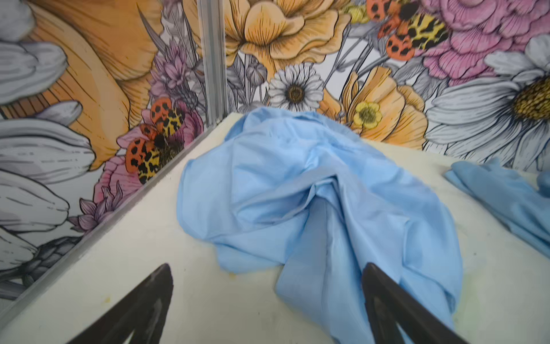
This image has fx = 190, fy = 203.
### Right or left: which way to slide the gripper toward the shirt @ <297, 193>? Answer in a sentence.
The lateral correction needed for the shirt @ <297, 193> is to the right.

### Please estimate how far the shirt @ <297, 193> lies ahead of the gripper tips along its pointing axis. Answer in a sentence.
The forward offset of the shirt @ <297, 193> from the gripper's fingertips along the gripper's pointing direction is 9.5cm.

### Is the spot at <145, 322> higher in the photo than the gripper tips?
No.

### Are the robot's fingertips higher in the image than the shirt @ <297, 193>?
No.

